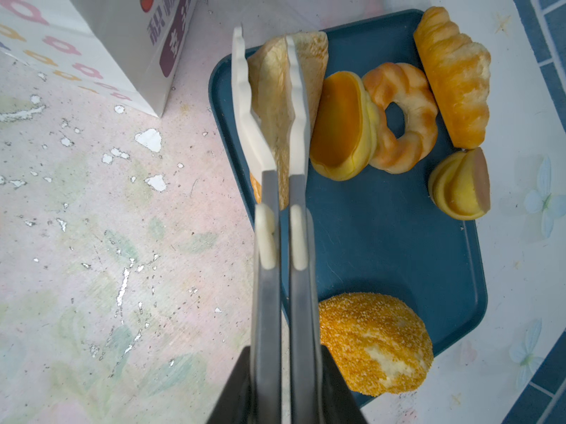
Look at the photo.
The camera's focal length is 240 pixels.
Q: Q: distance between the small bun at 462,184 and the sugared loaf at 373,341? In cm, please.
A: 16.7 cm
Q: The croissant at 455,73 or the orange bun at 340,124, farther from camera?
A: the croissant
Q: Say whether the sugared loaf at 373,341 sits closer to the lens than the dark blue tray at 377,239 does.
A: yes
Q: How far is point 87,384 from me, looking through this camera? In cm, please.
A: 20.8 cm
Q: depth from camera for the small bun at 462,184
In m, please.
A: 0.237 m
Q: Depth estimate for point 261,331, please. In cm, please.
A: 6.8 cm
